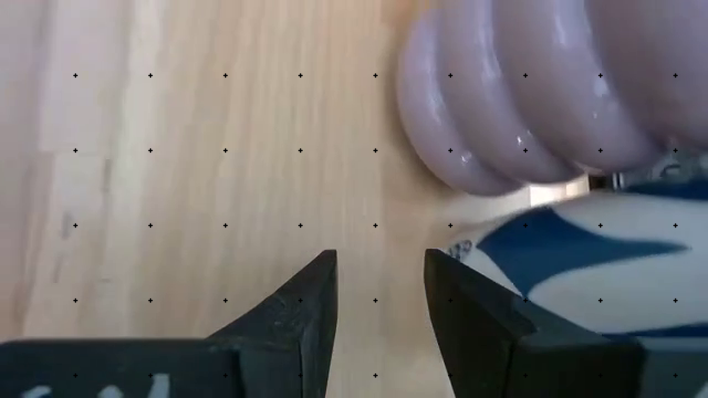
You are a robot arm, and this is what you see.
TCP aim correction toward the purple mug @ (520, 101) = Right: 0.043 m / up: 0.046 m.
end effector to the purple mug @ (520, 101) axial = 0.021 m.
